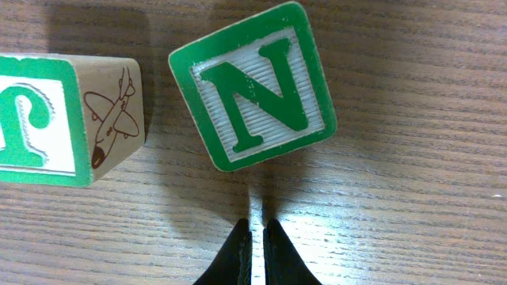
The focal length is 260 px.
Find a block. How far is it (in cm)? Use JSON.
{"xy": [73, 115], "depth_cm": 5.8}
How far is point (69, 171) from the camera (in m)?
0.06
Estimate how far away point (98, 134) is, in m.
0.06
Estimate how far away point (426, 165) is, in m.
0.09
